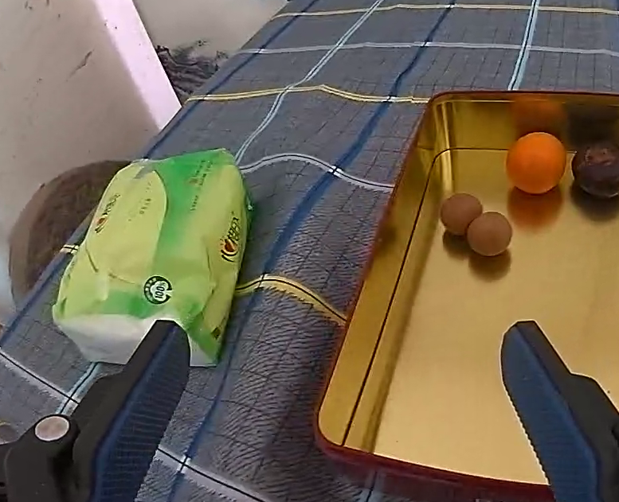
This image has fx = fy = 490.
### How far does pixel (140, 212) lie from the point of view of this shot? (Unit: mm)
273 millimeters

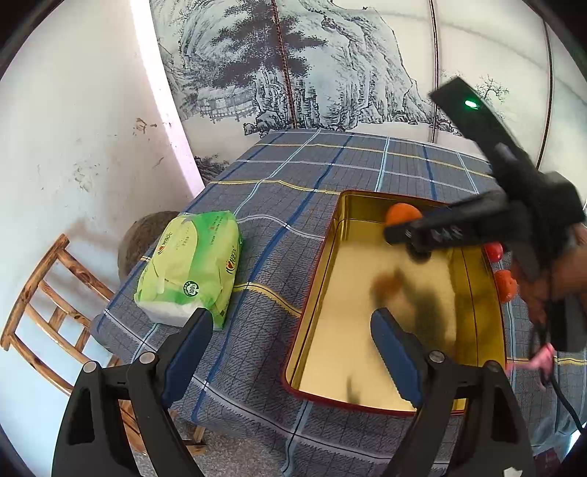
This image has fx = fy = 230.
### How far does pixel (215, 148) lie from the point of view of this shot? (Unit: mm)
855 millimeters

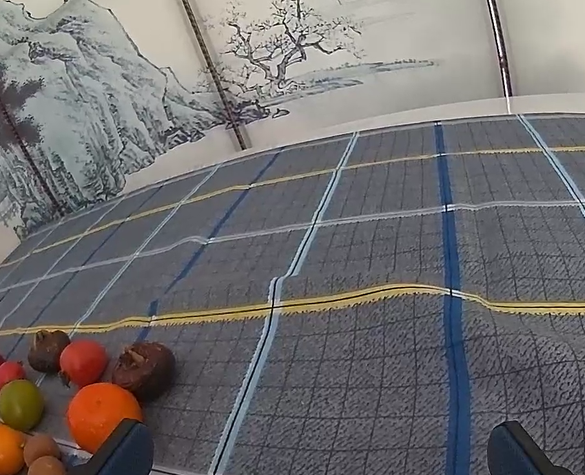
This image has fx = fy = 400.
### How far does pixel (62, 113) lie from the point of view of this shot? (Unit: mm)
739 millimeters

